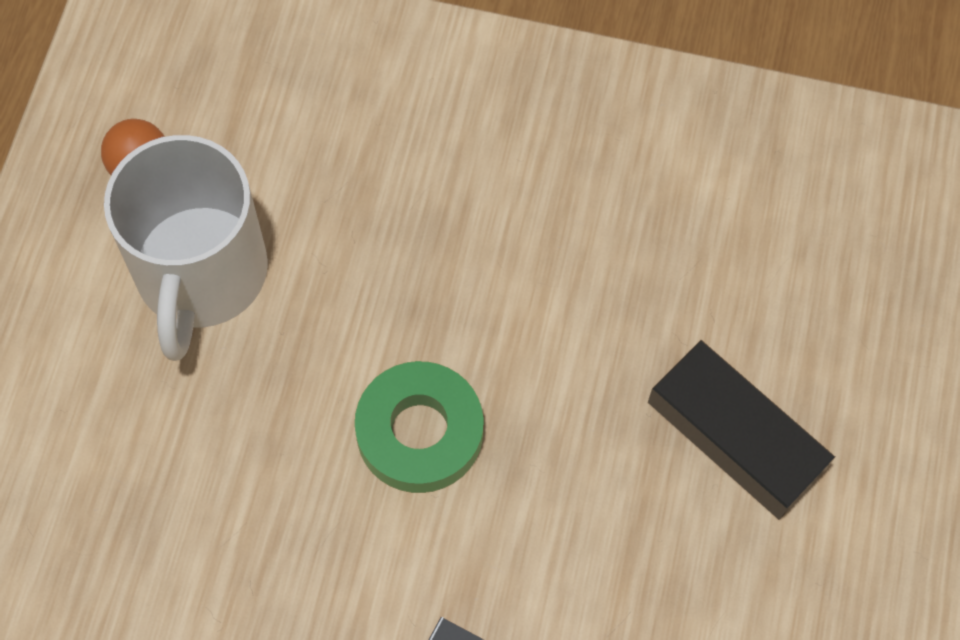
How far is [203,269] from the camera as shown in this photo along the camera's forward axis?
2.893 feet

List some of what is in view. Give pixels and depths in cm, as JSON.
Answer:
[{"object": "mug", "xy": [186, 220], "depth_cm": 97.3}]

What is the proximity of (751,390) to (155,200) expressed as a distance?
14.10 inches

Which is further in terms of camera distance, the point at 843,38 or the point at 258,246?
the point at 843,38

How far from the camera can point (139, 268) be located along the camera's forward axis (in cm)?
88.8

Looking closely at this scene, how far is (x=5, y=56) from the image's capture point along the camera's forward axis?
203.4 centimetres

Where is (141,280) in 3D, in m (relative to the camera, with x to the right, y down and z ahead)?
(-0.188, -0.022, 0.908)

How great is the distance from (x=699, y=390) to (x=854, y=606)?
14.4 cm

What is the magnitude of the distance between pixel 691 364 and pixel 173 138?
0.314m

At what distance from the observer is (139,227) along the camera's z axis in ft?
3.117

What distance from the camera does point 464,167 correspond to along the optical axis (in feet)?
3.258

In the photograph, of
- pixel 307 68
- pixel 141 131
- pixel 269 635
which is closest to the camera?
pixel 269 635

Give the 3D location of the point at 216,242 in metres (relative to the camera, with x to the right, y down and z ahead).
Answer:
(-0.156, -0.046, 0.968)

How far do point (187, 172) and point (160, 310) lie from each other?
99 millimetres

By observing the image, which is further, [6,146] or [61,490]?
[6,146]

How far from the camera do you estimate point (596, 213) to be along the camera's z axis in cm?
98.2

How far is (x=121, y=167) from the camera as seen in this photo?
35.08 inches

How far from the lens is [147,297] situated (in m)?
0.934
